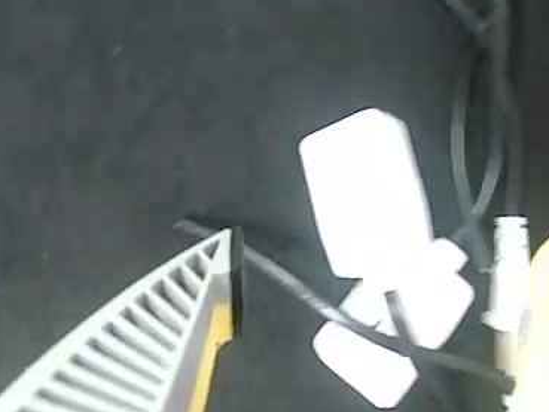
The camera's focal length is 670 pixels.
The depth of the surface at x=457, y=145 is 23.9 cm.
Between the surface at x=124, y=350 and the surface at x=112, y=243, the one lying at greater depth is the surface at x=112, y=243.
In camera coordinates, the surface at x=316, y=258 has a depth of 23.9 cm.
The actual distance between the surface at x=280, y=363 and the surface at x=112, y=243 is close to 7.2 cm.
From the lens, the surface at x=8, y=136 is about 23.2 cm away.
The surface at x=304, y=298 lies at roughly 24.0 cm from the camera.
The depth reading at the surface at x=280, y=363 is 24.0 cm.
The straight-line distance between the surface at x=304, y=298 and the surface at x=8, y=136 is 11.7 cm.
